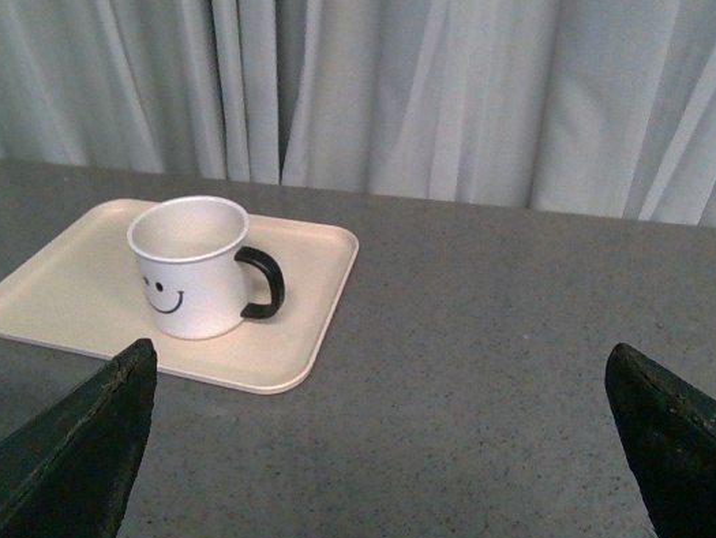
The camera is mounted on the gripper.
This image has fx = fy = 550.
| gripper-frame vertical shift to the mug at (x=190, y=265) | 140 millimeters down |
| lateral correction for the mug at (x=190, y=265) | 113 millimeters to the left |
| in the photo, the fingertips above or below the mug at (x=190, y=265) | below |
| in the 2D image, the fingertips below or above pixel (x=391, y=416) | above |
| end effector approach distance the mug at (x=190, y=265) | 245 millimeters |
